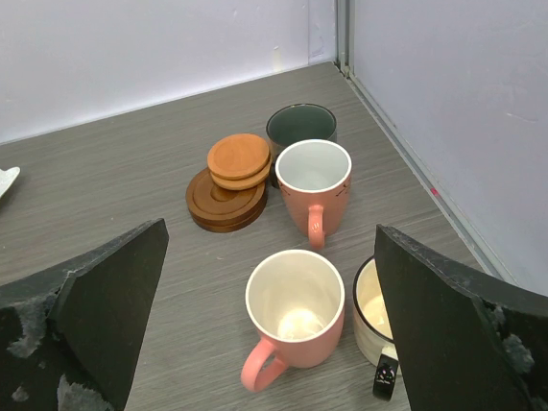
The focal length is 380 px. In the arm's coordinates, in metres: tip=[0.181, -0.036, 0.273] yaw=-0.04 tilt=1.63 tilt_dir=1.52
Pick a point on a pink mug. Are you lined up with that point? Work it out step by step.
Pink mug: at (296, 288)
Going straight down, the gripper lands at: (317, 406)
Error right in the picture ≈ -0.010 m
Error up in the picture ≈ 0.087 m
Picture right, in the arm's axes = (cos(yaw), sin(yaw)) = (cos(-0.04), sin(-0.04)) = (0.999, -0.040)
Picture up, in the arm's axes = (-sin(yaw), cos(yaw)) = (0.040, 0.999)
Move = error right · picture right + error up · picture up = -0.010 · (0.999, -0.040) + 0.087 · (0.040, 0.999) = (-0.007, 0.087) m
Goal = tip + move = (0.181, -0.036) + (-0.007, 0.087) = (0.174, 0.051) m
Length of the move = √((-0.007)² + 0.087²) = 0.087 m
Lined up (within 0.02 m)? 0.087 ≥ 0.02, so no
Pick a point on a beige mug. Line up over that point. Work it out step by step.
Beige mug: at (364, 325)
Going straight down, the gripper lands at: (317, 406)
Error right in the picture ≈ 0.046 m
Error up in the picture ≈ 0.043 m
Picture right, in the arm's axes = (cos(yaw), sin(yaw)) = (cos(-0.04), sin(-0.04)) = (0.999, -0.040)
Picture up, in the arm's axes = (-sin(yaw), cos(yaw)) = (0.040, 0.999)
Move = error right · picture right + error up · picture up = 0.046 · (0.999, -0.040) + 0.043 · (0.040, 0.999) = (0.048, 0.041) m
Goal = tip + move = (0.181, -0.036) + (0.048, 0.041) = (0.229, 0.005) m
Length of the move = √(0.048² + 0.041²) = 0.063 m
Lined up already (within 0.02 m)? 0.063 ≥ 0.02, so no
